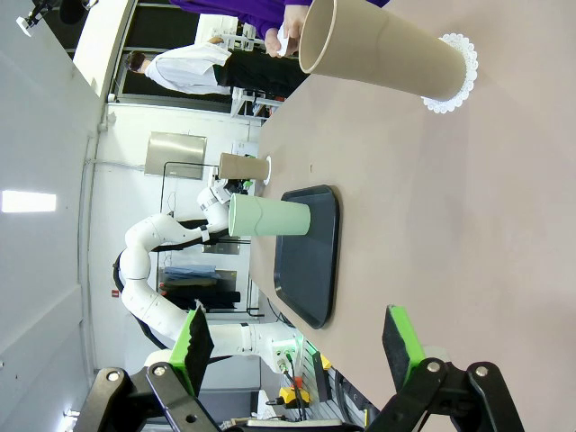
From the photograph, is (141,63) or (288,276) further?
(141,63)

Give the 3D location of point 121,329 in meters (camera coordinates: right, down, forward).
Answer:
(-2.322, 1.420, 3.842)

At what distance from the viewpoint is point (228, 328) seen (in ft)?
3.39

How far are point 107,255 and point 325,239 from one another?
4.11 m

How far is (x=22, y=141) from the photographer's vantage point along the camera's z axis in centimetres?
195.3

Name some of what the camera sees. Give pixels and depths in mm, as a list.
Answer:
- tray [310, 261]: 643 mm

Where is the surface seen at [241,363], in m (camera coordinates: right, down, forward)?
(-0.738, 1.989, 4.377)

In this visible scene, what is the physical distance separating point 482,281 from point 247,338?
35.47 inches

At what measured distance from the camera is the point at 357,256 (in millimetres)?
480

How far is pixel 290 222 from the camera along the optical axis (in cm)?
65.1

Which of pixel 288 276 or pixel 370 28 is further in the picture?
pixel 288 276

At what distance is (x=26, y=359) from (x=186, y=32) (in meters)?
4.74

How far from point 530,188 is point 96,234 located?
451.8cm

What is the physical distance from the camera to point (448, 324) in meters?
0.29

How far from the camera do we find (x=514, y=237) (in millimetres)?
230

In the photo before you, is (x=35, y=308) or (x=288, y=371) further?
(x=35, y=308)

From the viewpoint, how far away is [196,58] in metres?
2.12

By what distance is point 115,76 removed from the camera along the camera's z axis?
3.93 metres
